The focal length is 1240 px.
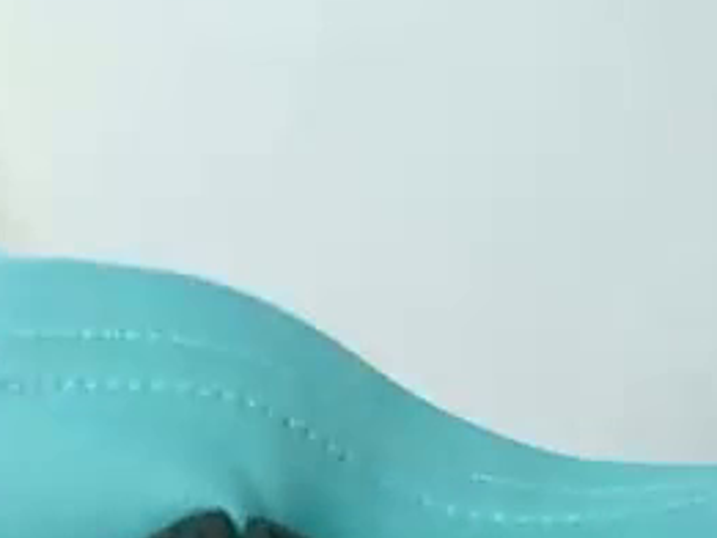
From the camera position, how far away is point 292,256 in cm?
57.6

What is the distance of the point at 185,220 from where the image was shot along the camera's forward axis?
1.909ft

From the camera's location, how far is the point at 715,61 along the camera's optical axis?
20.70 inches

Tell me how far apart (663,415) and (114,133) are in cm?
28.4

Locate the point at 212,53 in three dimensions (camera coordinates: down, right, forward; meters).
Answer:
(-0.095, -0.065, 0.553)

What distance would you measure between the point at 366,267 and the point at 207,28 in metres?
0.128

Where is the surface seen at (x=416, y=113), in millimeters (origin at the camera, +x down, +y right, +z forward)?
(-68, 25, 550)

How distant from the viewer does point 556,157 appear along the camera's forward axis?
1.798ft

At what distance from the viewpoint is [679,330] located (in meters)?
0.560

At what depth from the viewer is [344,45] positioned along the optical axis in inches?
21.45

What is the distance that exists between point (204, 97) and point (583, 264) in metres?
0.186

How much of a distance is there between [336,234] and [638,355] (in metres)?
0.148

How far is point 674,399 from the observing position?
0.569m

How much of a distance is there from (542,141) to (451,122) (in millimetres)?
40

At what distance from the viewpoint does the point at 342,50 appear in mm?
545

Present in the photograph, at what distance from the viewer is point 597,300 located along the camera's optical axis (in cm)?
56.1

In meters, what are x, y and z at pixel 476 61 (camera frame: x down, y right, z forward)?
(-0.089, 0.050, 0.540)
